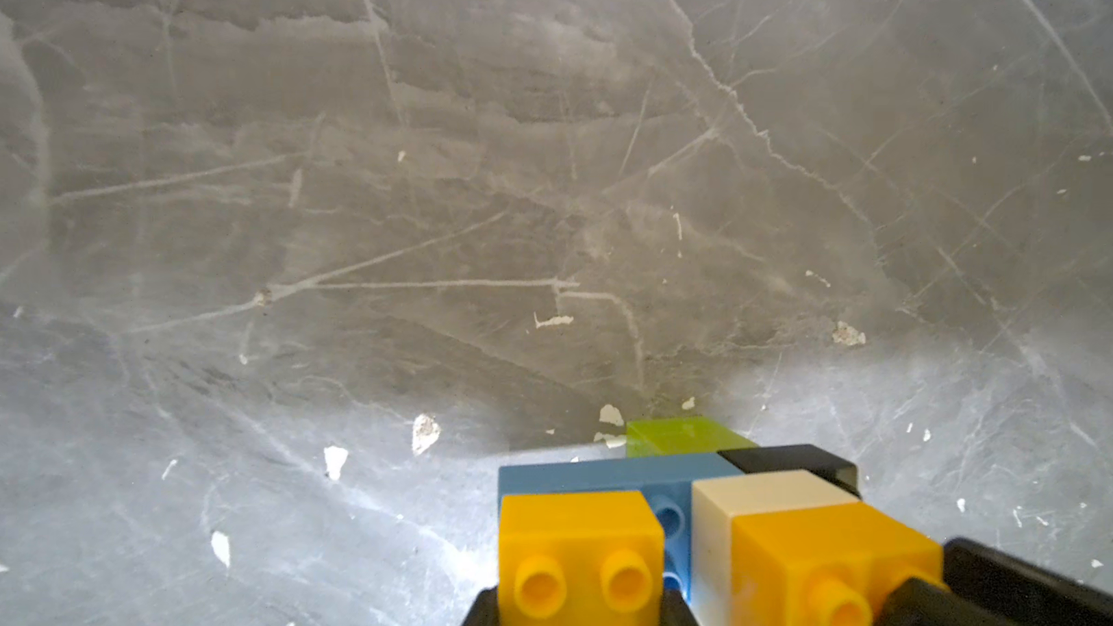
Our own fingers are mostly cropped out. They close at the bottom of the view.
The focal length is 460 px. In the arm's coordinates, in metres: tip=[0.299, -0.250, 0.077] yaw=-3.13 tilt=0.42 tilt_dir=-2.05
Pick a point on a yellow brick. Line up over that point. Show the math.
Yellow brick: pixel (577, 570)
Where the gripper would land: (570, 617)
Offset right in the picture ≈ -0.001 m
Offset up in the picture ≈ 0.016 m
Picture right, in the arm's axes = (cos(yaw), sin(yaw)) = (cos(-3.13), sin(-3.13)) = (-1.000, -0.012)
Picture up, in the arm's axes = (-sin(yaw), cos(yaw)) = (0.012, -1.000)
Move = offset right × picture right + offset up × picture up = -0.001 × (-1.000, -0.012) + 0.016 × (0.012, -1.000) = (0.001, -0.016) m
New position = tip + move = (0.299, -0.250) + (0.001, -0.016) = (0.300, -0.266) m
Distance to move = √(0.001² + (-0.016)²) = 0.016 m
Lined up before the move (within 0.02 m)? 0.016 < 0.02, so yes
